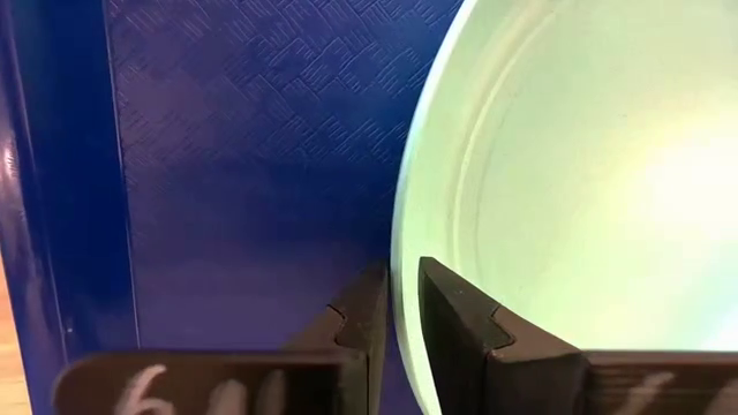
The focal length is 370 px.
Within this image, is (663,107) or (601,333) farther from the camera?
(601,333)

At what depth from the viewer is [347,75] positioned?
0.393 feet

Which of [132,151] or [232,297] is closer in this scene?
[132,151]

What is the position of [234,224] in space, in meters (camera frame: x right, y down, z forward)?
(-0.045, 0.004, 0.123)

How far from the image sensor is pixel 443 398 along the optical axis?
0.082 metres

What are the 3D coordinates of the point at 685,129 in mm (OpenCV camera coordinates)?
(109, -28, 128)

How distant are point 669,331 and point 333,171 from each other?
5.89 inches

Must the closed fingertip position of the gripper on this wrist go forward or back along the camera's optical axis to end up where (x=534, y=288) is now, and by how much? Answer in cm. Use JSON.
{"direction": "forward", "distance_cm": 2.7}

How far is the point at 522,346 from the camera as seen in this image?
0.194 ft

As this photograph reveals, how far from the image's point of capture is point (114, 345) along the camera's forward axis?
117 millimetres

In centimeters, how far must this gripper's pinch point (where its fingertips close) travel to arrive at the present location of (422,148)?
3.8

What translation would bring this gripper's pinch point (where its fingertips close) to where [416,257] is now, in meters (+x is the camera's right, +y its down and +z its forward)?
(0.004, -0.005, 0.005)

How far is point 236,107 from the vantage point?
0.375 ft

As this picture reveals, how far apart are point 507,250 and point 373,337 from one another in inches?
3.26

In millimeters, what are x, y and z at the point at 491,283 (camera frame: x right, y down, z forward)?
(43, 26, 133)

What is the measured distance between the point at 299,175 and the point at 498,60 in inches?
2.82

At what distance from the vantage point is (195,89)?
0.110 metres

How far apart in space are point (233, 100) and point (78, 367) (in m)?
0.093

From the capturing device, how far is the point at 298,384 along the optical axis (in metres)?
0.036

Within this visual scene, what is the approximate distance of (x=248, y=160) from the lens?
4.69 inches

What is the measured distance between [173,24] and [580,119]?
0.419 ft

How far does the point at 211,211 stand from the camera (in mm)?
120

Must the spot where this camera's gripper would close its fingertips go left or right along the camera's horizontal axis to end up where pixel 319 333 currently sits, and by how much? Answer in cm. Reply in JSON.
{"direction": "left", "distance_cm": 1.9}
